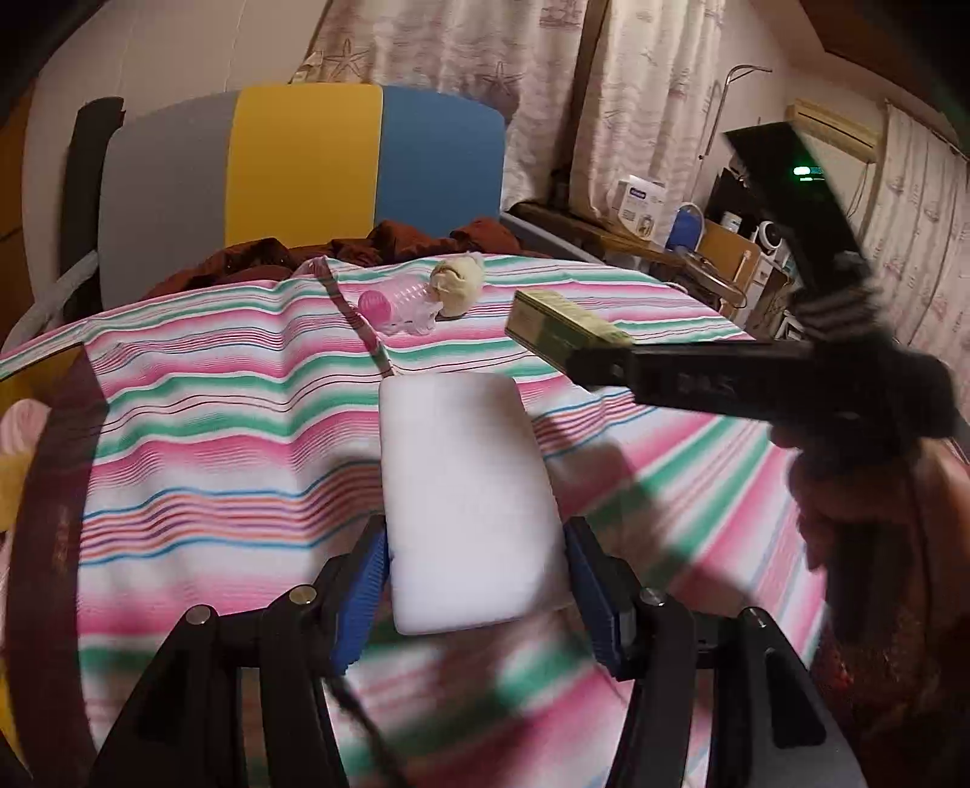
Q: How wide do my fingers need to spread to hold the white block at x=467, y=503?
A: around 5.5 centimeters
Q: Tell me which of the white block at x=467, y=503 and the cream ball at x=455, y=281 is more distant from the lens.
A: the cream ball
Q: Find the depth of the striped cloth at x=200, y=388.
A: around 19.6 centimeters
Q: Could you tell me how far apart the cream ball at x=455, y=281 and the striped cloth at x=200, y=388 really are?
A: around 22.3 centimeters
